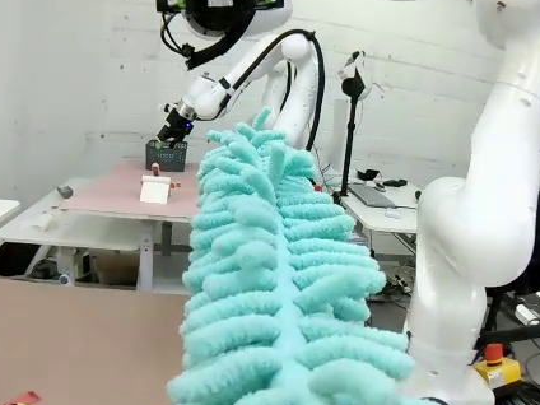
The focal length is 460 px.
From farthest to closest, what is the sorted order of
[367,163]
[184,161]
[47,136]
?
[367,163], [47,136], [184,161]

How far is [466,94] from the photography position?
3.29 meters

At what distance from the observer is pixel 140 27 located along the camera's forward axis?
2.83m

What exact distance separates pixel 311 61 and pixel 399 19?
193.1cm

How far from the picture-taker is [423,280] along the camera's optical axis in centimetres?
59.9

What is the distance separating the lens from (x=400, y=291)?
291.6 cm

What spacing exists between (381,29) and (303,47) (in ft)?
6.04

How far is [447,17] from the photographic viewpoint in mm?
3130

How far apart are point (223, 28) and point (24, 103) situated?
2825mm

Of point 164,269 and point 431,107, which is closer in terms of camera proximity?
point 164,269

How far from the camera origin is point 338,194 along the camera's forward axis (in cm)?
210.3

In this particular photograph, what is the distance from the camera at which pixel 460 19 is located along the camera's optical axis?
3.15 m

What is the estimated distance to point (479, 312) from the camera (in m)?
0.57

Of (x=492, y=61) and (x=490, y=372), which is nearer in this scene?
(x=490, y=372)

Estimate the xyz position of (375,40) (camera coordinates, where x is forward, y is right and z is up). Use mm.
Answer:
(3082, 744, 1160)

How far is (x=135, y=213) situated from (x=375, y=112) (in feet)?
7.19

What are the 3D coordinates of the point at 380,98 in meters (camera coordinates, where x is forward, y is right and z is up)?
(3.179, 0.786, 0.750)

